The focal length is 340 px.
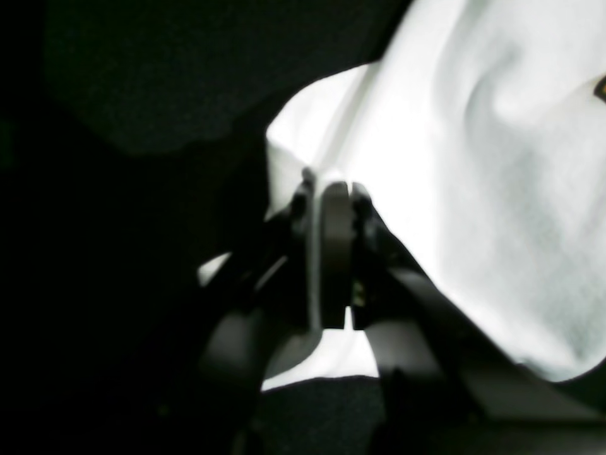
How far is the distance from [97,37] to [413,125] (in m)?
0.118

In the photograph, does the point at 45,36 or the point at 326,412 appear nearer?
the point at 45,36

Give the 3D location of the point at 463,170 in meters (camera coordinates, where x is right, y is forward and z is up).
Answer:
(0.077, 0.158, 0.027)

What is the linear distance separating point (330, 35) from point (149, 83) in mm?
70

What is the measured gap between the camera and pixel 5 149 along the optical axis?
10.5 centimetres

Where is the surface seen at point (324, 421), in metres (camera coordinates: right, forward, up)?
(0.010, 0.158, -0.091)

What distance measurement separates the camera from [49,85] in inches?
4.20

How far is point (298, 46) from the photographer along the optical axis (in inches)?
5.19

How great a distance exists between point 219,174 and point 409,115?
8.3cm

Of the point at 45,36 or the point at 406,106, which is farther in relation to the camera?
the point at 406,106

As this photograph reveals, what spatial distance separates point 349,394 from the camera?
6.38 inches

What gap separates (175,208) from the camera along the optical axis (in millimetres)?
124

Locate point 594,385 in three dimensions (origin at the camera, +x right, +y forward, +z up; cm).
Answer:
(23.6, 25.7, -12.9)

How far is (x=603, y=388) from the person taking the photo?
263 millimetres

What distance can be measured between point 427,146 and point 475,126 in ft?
0.094

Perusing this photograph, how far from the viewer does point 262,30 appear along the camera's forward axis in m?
0.126

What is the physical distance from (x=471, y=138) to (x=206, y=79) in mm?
119

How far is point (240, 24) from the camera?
123mm

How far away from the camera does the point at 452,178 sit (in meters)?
0.158

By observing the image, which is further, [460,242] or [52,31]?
[460,242]

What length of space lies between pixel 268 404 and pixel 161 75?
0.435 feet
